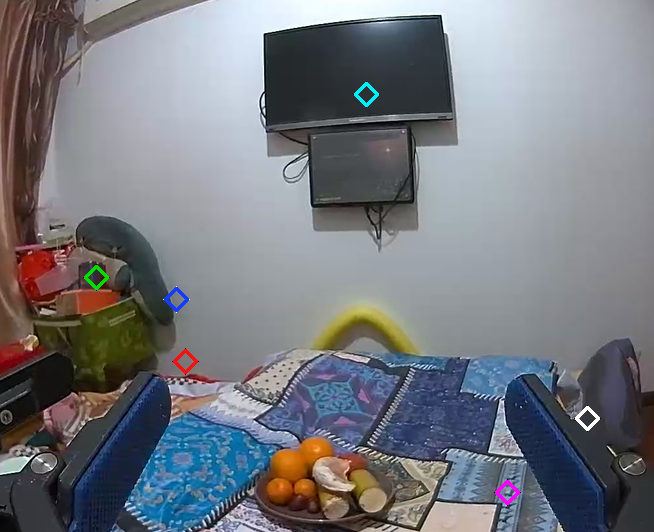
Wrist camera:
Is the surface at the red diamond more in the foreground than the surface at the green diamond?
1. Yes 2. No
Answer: 2.
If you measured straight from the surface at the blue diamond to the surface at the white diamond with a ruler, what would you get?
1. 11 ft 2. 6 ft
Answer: 2.
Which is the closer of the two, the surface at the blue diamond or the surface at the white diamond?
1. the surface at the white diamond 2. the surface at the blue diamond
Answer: 1.
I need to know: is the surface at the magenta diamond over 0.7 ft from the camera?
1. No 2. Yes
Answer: 2.
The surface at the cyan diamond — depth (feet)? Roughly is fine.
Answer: 5 ft
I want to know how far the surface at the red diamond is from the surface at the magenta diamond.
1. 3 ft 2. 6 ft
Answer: 2.
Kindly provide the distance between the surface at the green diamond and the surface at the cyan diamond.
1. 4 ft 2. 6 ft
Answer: 1.
